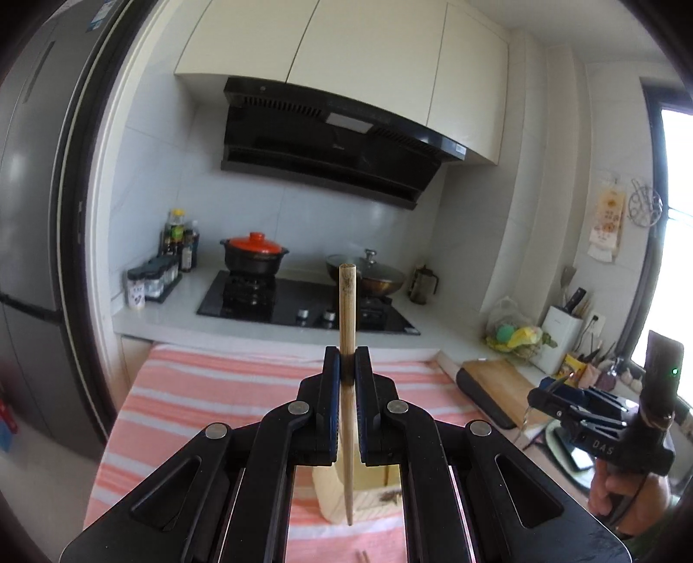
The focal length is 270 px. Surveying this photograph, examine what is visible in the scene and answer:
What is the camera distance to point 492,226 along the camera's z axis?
3.167 feet

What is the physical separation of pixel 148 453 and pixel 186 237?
875mm

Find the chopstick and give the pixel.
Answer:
[347, 347]

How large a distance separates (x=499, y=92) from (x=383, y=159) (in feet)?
2.186

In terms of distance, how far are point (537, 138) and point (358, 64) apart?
31.76 inches

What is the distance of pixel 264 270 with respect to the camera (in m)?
0.889

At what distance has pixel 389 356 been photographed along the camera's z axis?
2.662 ft

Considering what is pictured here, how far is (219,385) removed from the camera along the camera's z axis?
0.540 metres

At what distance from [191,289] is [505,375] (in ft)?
3.633

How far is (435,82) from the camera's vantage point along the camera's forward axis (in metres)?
0.743

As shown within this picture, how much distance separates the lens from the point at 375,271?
976 millimetres

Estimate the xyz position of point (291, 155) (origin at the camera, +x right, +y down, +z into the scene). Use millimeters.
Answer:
(-207, -515, 949)

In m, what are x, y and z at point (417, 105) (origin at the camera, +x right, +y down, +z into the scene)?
(0.259, -0.640, 0.765)

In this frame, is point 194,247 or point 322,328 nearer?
point 322,328

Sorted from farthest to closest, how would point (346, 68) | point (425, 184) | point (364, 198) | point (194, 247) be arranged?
1. point (364, 198)
2. point (425, 184)
3. point (194, 247)
4. point (346, 68)

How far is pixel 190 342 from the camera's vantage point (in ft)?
2.037

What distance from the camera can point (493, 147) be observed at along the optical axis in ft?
2.940

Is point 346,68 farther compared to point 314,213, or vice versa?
point 314,213
